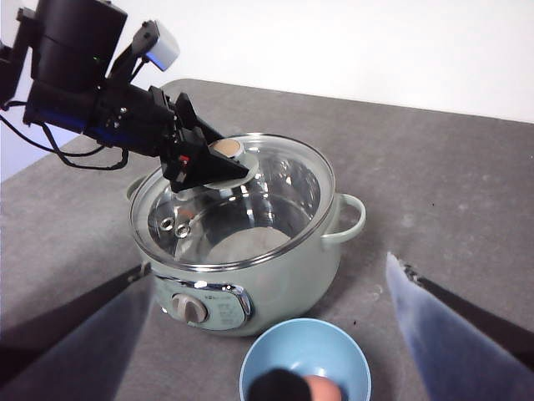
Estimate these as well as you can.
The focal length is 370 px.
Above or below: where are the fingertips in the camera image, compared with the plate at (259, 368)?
above
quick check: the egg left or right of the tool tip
right
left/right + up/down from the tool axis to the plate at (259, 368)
left 13 mm / down 224 mm
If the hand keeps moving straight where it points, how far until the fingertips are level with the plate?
178 mm
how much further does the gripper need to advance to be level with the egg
163 mm
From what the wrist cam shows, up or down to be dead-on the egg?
down
